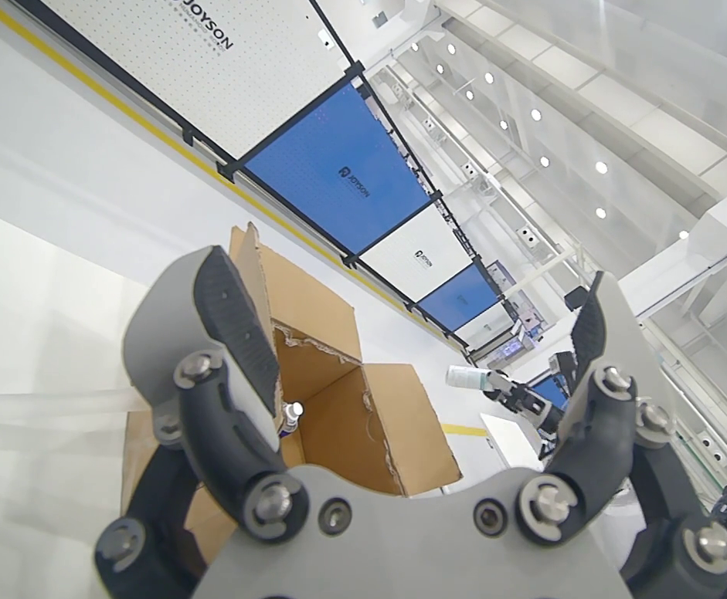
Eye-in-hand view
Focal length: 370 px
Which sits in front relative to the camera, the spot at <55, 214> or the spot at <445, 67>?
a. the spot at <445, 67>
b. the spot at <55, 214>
b
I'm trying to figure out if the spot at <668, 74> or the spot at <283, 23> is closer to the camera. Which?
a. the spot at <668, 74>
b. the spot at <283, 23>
b
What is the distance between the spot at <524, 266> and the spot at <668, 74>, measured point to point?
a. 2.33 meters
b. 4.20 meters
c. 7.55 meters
b
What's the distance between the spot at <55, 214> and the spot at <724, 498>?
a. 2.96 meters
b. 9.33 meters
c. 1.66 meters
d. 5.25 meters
a
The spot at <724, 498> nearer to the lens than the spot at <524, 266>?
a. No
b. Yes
b
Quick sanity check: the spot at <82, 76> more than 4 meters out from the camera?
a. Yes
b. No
b
